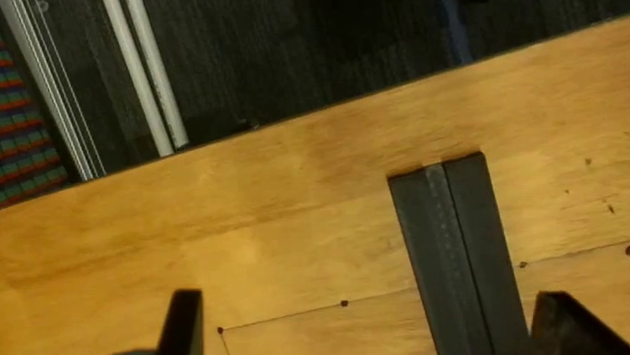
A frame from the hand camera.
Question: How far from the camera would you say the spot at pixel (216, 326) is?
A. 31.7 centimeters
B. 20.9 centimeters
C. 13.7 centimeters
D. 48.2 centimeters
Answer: D

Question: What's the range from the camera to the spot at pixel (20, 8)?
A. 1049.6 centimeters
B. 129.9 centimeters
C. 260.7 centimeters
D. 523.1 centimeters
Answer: B

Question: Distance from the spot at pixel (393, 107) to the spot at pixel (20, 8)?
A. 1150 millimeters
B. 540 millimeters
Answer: A

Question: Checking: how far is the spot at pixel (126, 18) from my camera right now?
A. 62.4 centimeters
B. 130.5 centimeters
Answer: B

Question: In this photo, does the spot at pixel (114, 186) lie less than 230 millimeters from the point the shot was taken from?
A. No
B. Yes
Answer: A

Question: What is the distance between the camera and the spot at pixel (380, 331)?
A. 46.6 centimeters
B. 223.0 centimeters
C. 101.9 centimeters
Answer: A

